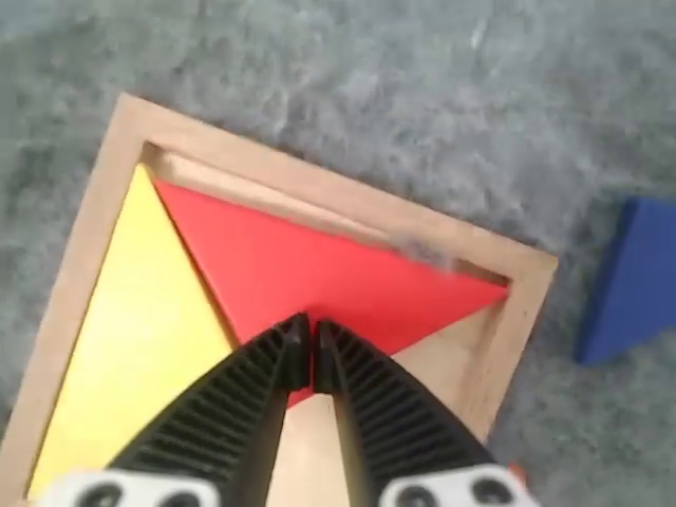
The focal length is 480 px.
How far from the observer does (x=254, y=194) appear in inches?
5.34

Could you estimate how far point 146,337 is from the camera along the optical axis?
0.134 metres

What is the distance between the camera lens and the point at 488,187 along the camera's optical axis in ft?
0.444

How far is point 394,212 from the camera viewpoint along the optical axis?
129 mm

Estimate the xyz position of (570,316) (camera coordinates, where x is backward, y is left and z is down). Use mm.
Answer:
(-137, -68, 19)

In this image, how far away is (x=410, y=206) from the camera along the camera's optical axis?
5.06 inches

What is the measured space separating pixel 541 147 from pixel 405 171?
0.038m

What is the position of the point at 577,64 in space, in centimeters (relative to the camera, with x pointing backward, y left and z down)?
(-13.3, -6.7, -5.0)

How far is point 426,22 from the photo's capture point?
0.437 feet

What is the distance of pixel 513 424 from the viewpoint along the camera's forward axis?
0.140 meters

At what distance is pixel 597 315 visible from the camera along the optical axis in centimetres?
13.2

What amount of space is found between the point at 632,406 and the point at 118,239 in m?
0.152

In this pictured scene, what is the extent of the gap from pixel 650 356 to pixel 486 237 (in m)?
0.061

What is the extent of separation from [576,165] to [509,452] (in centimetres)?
8.4

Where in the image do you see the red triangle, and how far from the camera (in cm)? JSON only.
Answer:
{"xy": [317, 263], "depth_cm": 12.9}
